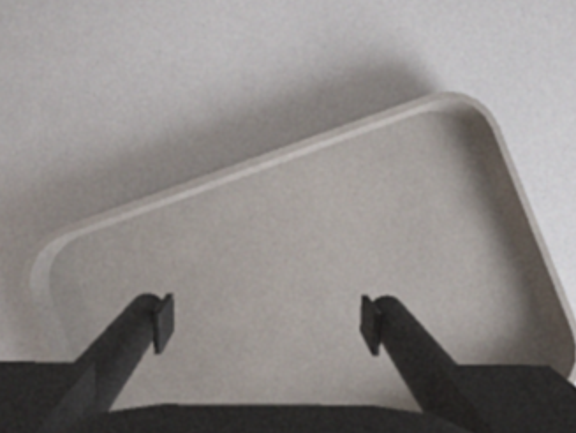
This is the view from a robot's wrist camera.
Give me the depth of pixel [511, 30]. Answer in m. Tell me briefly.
From the lens, pixel [511, 30] is about 0.285 m away.

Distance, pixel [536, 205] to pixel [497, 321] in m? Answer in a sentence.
The actual distance between pixel [536, 205] and pixel [497, 321] is close to 0.076 m.

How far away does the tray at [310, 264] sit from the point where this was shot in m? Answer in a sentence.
From the viewpoint of this photo, the tray at [310, 264] is 0.260 m away.

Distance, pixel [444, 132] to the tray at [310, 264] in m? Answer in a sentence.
The direct distance between pixel [444, 132] and the tray at [310, 264] works out to 0.116 m.

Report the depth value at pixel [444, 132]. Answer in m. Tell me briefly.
The scene depth at pixel [444, 132] is 0.273 m.

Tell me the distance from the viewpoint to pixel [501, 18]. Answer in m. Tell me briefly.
The scene depth at pixel [501, 18] is 0.285 m.

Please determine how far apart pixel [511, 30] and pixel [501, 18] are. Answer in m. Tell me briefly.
Pixel [511, 30] and pixel [501, 18] sit about 0.010 m from each other.

